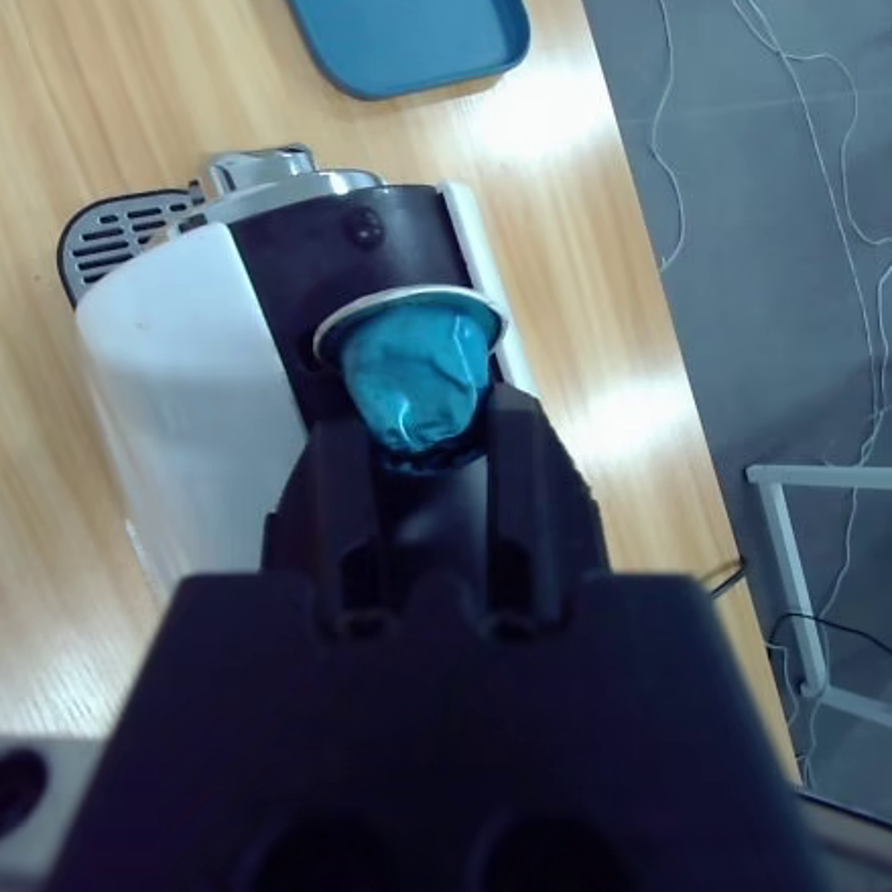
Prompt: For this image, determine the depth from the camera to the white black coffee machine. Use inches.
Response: 4.4 inches

